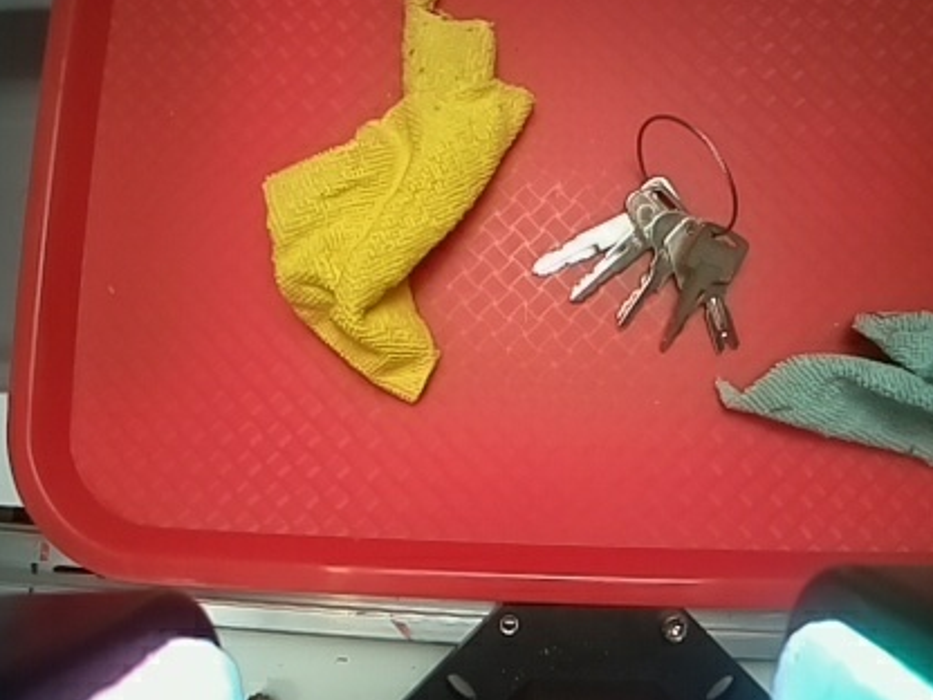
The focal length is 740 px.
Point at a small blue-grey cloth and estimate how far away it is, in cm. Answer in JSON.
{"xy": [911, 384], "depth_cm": 26.0}
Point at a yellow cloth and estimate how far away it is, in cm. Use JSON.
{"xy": [389, 214], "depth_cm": 27.4}
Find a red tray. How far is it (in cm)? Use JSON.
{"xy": [541, 519], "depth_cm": 29.0}
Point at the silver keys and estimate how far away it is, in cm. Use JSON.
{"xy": [664, 259], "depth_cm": 29.6}
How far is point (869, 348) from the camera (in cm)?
29.3
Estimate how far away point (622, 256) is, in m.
0.30
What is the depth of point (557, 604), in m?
0.28
